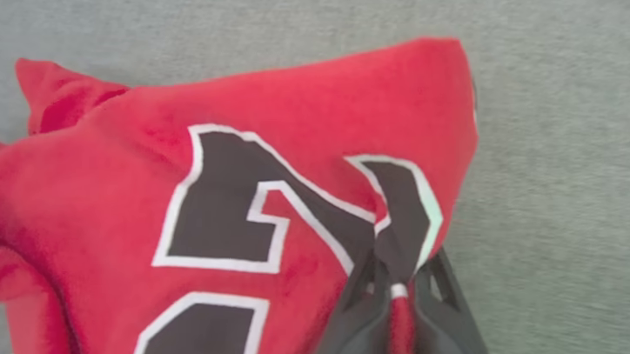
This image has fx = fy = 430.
camera to the point at (546,41) distance pls
Use inches.
Answer: It's 6.7 inches away.
I want to know how far the point at (506,222) is from the camera. Use inches.
Answer: It's 5.9 inches away.
How far away does the point at (319,6) sit from the point where this was shot, in inches?
Answer: 8.1 inches from the camera.
Find the depth of the point at (455,22). Use inches.
Answer: It's roughly 7.2 inches from the lens.
From this vantage point, how far off is the point at (157,29), in inches?
Answer: I'd say 8.9 inches.
Give me the range from the camera to the point at (625,63). Use inches.
Answer: About 6.2 inches from the camera.
How much distance lies between the point at (455,22) and the point at (546,41), point to point, in inches?
Answer: Somewhere around 1.5 inches.
